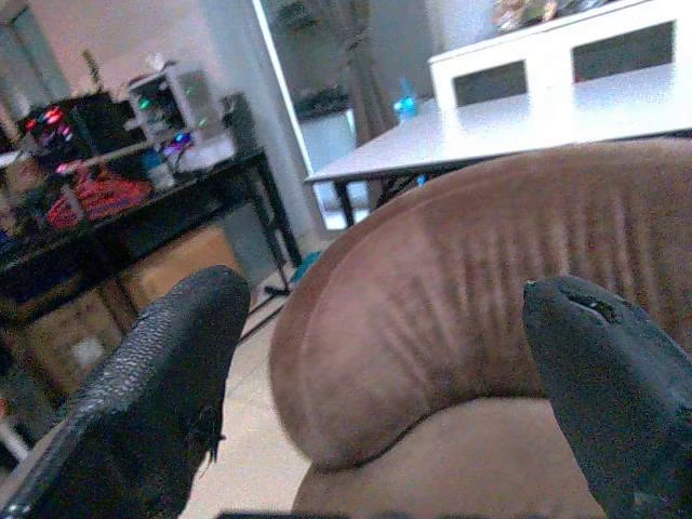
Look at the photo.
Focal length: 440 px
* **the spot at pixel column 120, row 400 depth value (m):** 0.06
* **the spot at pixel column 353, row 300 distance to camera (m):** 0.68
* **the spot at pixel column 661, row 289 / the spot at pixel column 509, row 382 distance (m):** 0.26
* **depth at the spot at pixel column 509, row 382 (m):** 0.71
